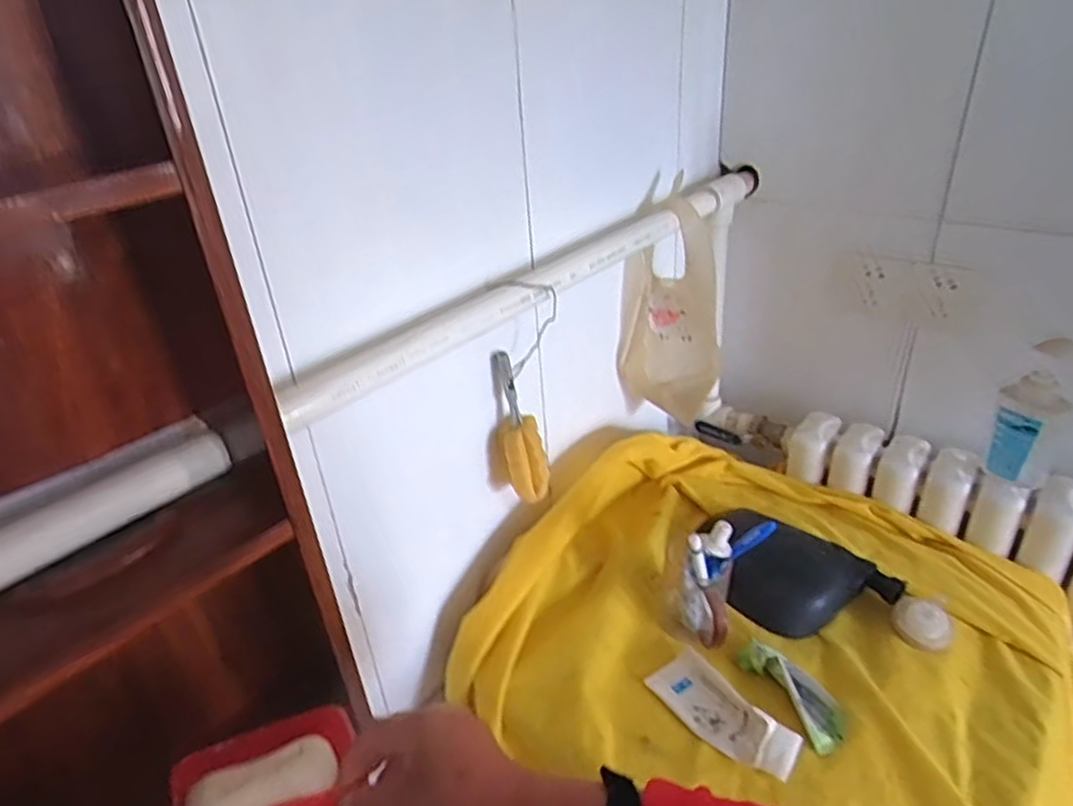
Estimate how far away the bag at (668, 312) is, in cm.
93.9
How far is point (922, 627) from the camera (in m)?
0.735
